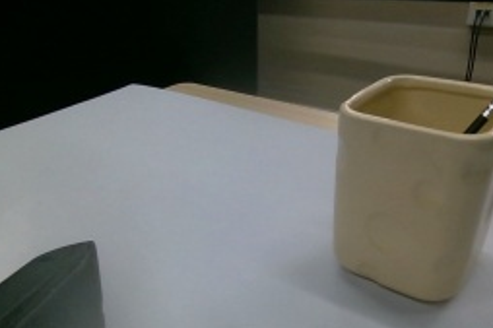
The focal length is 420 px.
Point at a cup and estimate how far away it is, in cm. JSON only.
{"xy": [420, 171], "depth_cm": 20.4}
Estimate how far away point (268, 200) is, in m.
0.356
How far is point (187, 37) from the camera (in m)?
1.200
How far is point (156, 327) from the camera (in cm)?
24.9
